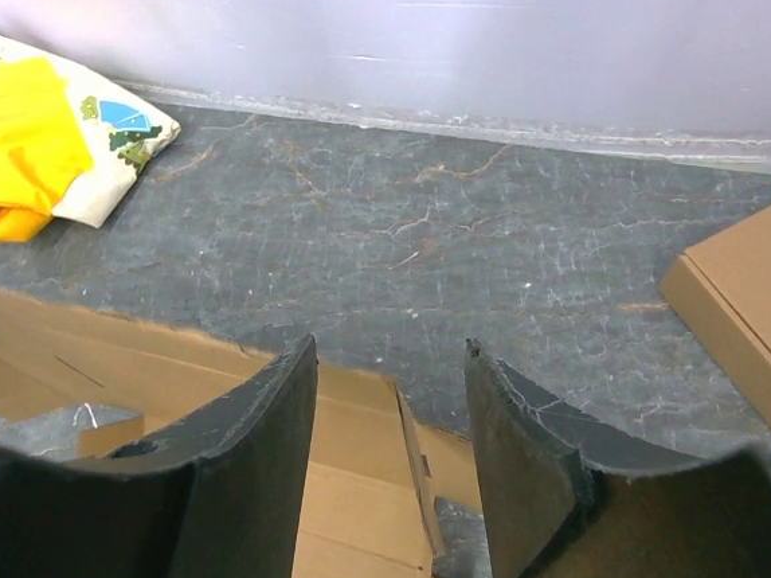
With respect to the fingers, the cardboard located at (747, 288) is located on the right.
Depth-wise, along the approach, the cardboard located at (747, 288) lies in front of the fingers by 6.3 inches.
